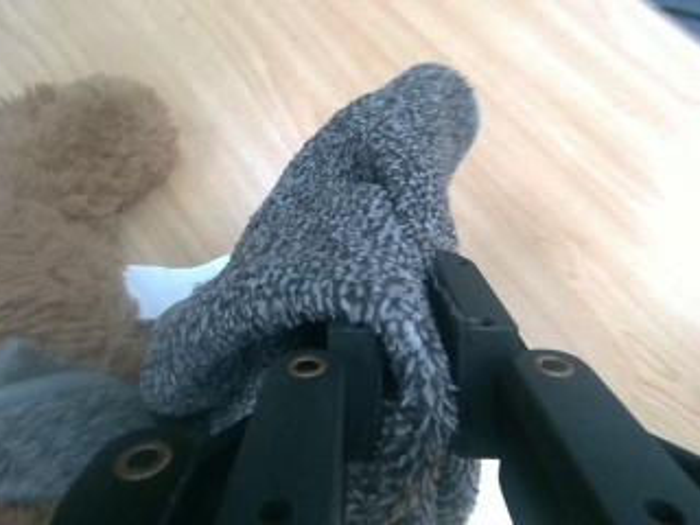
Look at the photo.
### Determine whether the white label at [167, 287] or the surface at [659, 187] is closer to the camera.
The white label at [167, 287].

